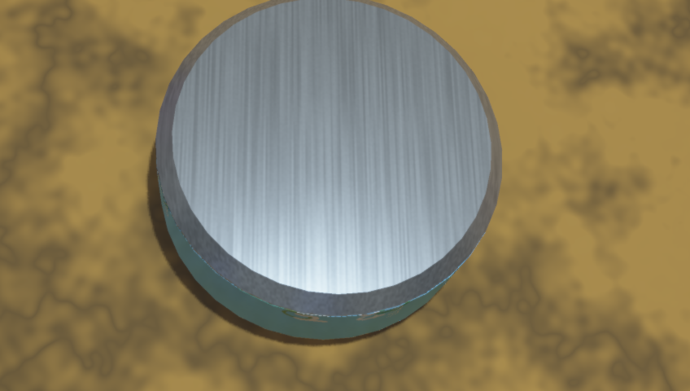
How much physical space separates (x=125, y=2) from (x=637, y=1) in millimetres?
156

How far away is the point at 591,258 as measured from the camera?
26.2cm

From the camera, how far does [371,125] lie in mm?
228

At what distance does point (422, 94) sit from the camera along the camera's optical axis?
0.764ft

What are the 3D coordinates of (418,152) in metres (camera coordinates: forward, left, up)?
(0.227, -0.018, 0.010)

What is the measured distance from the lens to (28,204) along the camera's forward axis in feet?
0.81

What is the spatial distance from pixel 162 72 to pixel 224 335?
0.251ft

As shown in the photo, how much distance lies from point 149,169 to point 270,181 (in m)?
0.05

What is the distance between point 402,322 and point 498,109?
2.78 inches

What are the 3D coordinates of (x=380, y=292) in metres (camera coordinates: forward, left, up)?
(0.214, -0.008, -0.022)

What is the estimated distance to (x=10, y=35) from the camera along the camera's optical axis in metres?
0.26

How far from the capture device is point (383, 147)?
0.23 m

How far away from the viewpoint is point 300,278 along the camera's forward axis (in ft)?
0.70

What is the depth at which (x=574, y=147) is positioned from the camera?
273mm

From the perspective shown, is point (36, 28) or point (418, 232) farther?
point (36, 28)

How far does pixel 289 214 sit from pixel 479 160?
0.160ft

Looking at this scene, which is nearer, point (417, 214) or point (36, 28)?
point (417, 214)

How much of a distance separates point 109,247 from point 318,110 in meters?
0.07

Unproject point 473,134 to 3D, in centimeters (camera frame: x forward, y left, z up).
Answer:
(23.1, -3.1, 1.5)

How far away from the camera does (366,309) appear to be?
0.706 feet

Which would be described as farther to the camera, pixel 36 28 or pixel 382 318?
pixel 36 28
